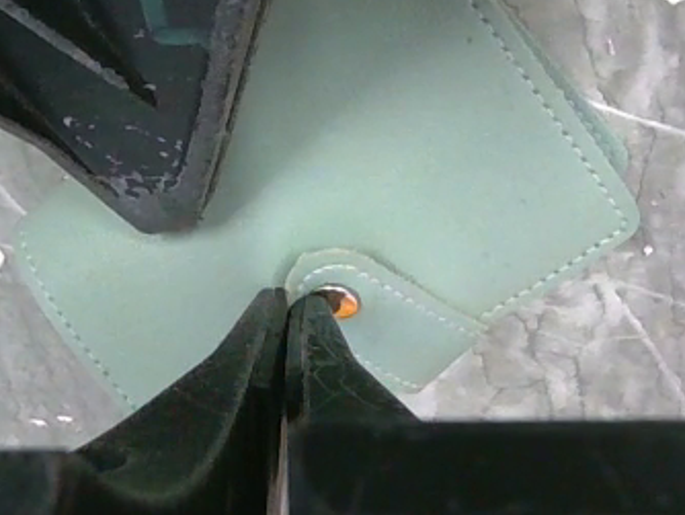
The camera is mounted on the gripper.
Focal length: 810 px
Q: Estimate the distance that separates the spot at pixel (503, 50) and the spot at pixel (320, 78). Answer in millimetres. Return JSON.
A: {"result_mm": 33}
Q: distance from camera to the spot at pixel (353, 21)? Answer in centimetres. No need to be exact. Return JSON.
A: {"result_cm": 14}
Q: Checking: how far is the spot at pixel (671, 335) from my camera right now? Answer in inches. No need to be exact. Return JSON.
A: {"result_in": 7}
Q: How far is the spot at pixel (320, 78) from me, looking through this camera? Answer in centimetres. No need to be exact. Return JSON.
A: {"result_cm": 14}
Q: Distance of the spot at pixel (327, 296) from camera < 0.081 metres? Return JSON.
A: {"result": false}
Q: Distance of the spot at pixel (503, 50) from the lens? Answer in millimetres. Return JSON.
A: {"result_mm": 140}
